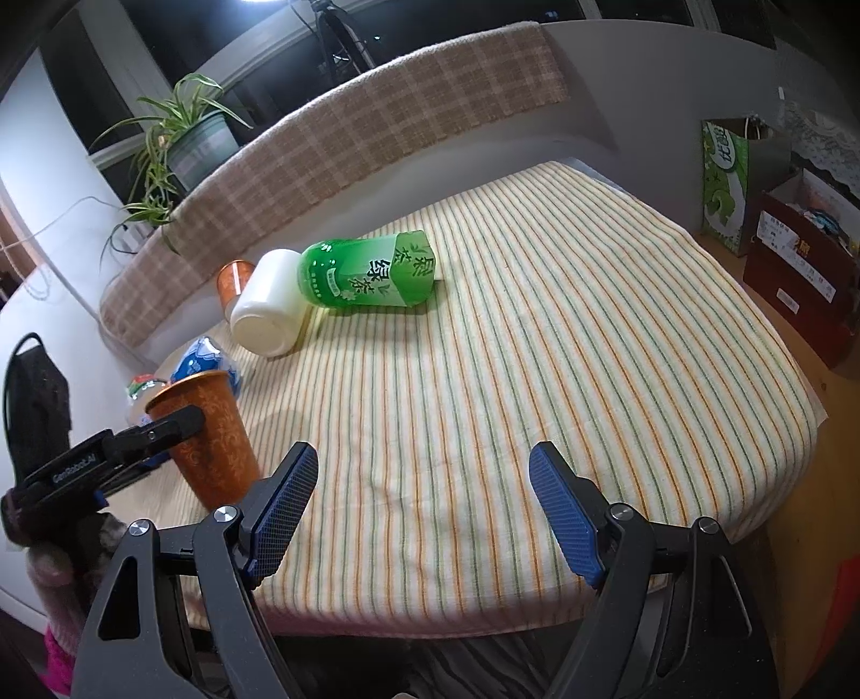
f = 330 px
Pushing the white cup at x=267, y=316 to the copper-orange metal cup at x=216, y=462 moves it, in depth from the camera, closer
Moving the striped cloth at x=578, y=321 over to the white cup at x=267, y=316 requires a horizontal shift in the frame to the left.
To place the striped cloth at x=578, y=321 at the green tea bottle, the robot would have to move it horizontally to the left in the image.
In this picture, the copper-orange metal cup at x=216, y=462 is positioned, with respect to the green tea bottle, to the left.
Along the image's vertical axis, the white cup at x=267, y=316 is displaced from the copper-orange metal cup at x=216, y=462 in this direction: up.
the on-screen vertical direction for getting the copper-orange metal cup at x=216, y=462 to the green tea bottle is up
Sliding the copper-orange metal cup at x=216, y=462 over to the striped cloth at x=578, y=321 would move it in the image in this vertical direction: up.
